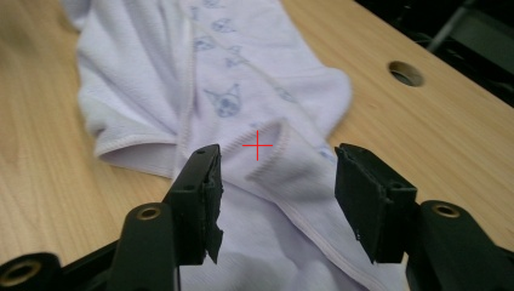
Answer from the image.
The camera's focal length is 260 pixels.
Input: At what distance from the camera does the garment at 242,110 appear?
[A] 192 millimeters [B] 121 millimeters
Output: A
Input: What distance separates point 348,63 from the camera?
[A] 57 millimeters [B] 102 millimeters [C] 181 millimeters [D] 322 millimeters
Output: D
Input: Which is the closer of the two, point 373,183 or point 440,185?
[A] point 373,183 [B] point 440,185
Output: A
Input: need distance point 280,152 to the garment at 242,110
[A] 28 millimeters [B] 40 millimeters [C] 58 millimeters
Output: C
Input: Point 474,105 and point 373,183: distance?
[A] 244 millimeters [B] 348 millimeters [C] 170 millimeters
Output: B
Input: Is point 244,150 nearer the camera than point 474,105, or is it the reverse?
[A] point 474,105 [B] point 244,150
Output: B
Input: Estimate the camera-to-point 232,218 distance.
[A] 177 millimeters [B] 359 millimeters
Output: A
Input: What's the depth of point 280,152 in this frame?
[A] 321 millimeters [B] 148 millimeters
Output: B
